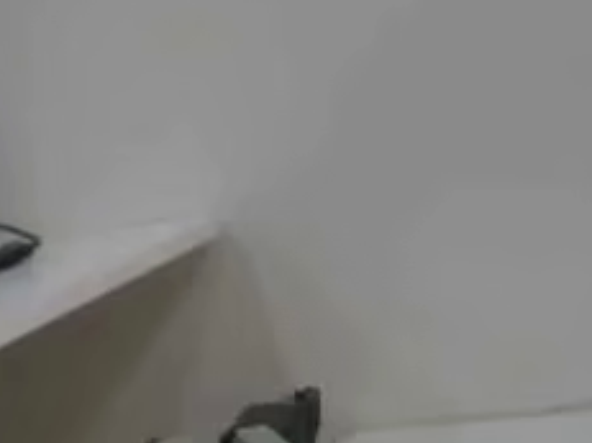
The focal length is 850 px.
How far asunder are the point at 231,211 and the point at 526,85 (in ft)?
0.921

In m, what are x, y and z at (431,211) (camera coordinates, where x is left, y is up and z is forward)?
(-0.115, 0.009, 0.700)

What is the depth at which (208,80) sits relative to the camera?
74.6cm

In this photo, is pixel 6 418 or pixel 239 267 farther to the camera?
pixel 6 418

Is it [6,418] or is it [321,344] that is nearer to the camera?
[321,344]

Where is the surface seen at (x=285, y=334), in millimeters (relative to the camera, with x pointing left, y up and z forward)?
(6, -101, 774)

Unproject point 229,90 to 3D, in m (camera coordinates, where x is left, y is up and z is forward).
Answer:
(0.053, 0.112, 0.742)

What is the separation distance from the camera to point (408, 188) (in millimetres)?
703

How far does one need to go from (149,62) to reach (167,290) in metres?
0.205

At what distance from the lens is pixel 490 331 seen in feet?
2.314

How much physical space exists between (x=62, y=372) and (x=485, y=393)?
40.9 cm

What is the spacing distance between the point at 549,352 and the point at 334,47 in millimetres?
311

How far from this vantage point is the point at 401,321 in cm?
73.3

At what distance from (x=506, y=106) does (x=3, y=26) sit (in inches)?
17.99

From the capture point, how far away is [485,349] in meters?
0.711

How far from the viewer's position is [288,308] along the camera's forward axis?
76.8 cm

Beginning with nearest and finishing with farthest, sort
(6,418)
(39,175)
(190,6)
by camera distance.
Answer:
(190,6) → (39,175) → (6,418)

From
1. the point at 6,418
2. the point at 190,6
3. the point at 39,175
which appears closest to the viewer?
the point at 190,6

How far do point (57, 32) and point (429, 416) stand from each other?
472 mm

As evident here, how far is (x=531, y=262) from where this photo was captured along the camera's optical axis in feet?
2.227

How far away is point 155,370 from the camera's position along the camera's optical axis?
0.828 meters

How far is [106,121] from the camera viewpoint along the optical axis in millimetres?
790
